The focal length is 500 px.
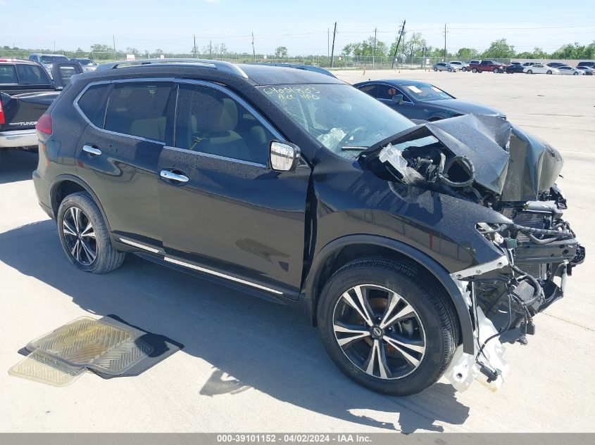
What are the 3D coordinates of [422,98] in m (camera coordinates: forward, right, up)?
(12.45, 3.13, 3.11)

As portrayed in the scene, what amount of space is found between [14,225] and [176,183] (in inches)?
146

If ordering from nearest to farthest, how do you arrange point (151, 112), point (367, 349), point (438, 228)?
1. point (438, 228)
2. point (367, 349)
3. point (151, 112)

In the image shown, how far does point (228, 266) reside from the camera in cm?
369

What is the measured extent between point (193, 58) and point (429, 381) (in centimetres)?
337

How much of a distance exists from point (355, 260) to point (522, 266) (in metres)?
1.14

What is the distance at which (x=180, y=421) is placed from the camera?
2.92 m

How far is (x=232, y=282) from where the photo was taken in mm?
3699

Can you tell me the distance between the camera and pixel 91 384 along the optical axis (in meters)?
3.25

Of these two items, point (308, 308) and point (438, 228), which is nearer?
point (438, 228)

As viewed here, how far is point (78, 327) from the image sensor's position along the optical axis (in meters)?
3.93

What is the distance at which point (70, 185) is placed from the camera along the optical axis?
4.95 m

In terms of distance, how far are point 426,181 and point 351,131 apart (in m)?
1.00

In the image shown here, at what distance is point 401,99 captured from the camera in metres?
11.8

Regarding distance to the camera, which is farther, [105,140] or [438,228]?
[105,140]

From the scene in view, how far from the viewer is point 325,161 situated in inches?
126

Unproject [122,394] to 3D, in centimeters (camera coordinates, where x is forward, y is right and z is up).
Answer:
(315, -110, -109)

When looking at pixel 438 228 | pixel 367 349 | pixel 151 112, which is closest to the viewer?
pixel 438 228

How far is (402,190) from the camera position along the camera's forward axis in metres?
2.90

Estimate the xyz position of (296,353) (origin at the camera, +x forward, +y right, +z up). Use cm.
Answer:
(357, -1, -94)

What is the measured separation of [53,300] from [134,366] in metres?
1.42

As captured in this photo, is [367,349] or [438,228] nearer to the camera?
[438,228]

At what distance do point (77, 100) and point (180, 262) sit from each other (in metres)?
2.01
